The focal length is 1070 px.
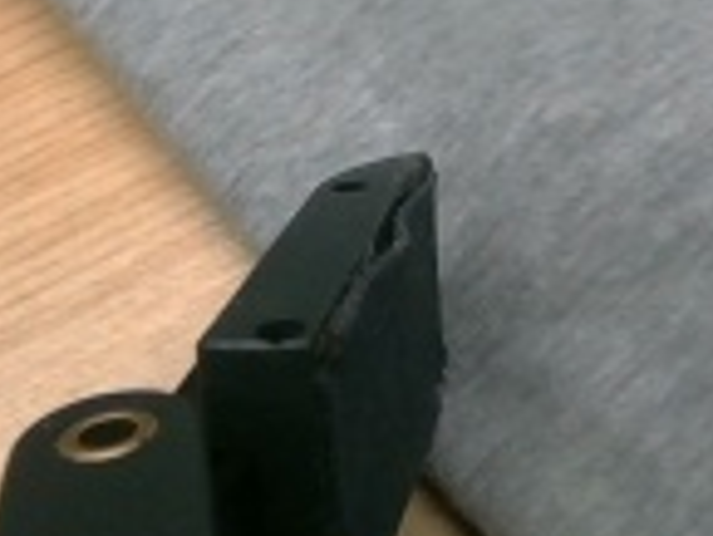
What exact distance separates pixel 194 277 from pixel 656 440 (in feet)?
0.178

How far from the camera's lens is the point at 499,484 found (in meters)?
0.089

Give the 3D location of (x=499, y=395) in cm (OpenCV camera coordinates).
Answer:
(1.2, 1.1, 9.2)

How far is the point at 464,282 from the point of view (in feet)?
0.320

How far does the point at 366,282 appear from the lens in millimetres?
76

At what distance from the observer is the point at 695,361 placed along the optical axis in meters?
0.089

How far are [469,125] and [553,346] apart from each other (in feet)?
0.079

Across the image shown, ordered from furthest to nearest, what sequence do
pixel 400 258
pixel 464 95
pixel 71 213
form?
pixel 71 213 → pixel 464 95 → pixel 400 258

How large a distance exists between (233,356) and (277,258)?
12 millimetres

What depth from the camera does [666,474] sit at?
8.6 centimetres

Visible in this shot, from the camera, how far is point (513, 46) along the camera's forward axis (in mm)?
107

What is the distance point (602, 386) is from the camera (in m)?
0.090

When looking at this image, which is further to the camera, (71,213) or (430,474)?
(71,213)

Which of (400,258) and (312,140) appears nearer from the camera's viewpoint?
(400,258)

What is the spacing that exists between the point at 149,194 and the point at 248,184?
0.072ft

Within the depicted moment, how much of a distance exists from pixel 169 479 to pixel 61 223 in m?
0.068

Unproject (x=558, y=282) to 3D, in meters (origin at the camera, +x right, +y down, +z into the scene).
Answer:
(0.018, 0.001, 0.095)

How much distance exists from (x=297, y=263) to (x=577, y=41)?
0.146 ft

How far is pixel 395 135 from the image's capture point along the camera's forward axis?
0.105 metres

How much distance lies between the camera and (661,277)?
0.093m

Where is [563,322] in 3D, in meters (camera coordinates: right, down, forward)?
(0.018, 0.005, 0.093)

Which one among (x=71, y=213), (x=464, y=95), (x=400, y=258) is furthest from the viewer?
(x=71, y=213)
